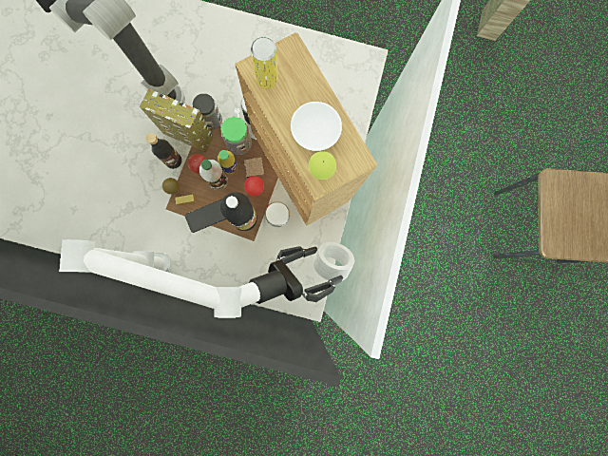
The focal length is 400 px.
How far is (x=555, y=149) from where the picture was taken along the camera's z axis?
243.3cm

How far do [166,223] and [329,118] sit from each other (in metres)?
0.73

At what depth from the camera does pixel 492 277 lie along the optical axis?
232.1cm

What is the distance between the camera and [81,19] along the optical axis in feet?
3.48

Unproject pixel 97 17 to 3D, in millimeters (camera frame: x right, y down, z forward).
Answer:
(-494, -503, 947)

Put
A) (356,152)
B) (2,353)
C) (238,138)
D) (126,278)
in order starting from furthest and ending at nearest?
(2,353) → (238,138) → (356,152) → (126,278)

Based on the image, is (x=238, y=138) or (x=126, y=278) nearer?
(x=126, y=278)

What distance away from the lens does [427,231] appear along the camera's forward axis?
2341 millimetres

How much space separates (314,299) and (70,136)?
1074 mm

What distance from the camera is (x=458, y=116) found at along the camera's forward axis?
7.992ft

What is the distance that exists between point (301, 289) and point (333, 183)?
262 mm

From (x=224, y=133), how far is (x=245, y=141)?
7.3cm

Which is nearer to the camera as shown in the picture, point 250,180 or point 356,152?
point 356,152

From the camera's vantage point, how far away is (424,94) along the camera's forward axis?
1.09 m

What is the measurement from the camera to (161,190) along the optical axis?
1383 millimetres

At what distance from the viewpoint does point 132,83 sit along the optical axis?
4.681 ft

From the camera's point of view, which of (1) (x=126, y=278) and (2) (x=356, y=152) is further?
(2) (x=356, y=152)

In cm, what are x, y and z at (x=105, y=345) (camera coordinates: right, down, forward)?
(-109.7, 65.0, 219.5)

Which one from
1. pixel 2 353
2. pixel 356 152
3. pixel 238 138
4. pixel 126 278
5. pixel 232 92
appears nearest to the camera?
pixel 126 278

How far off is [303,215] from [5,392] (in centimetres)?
201.7

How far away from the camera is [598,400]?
7.407 ft

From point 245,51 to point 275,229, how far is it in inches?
26.28

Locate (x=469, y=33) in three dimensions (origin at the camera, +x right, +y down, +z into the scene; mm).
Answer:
(1048, -1228, 2506)
